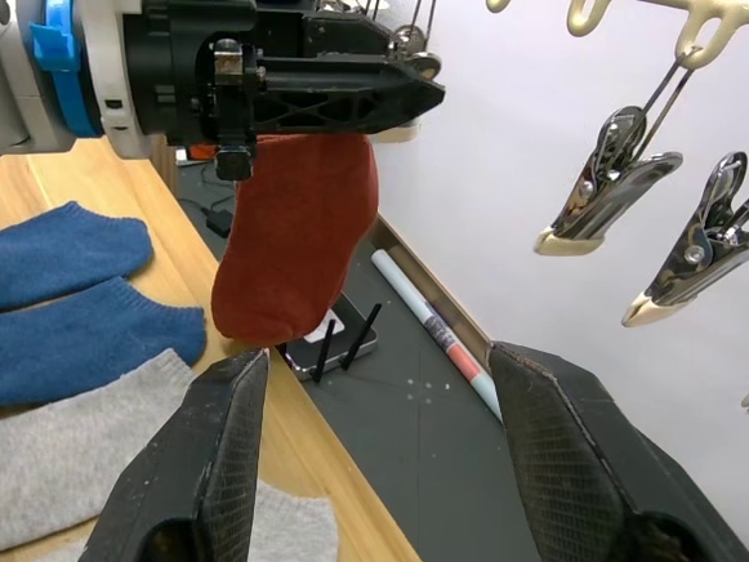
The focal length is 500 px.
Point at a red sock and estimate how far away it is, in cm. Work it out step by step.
Position in the image: (312, 235)
Endpoints: (234, 222), (352, 251)
Size in pixels = sqrt((352 - 234)^2 + (251 - 222)^2) = 122 px
Actual size: about 7.6 cm
Depth = focal length * actual size / size in pixels = 500 * 7.6 / 122 = 31.1 cm
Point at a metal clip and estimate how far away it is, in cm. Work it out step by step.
Position in the image: (710, 248)
Endpoints: (680, 236), (732, 269)
Size in pixels = sqrt((732 - 680)^2 + (269 - 236)^2) = 62 px
Actual size: about 2.0 cm
Depth = focal length * actual size / size in pixels = 500 * 2.0 / 62 = 16.1 cm
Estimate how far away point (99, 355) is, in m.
0.327
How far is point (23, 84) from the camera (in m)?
0.170
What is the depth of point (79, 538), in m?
0.258
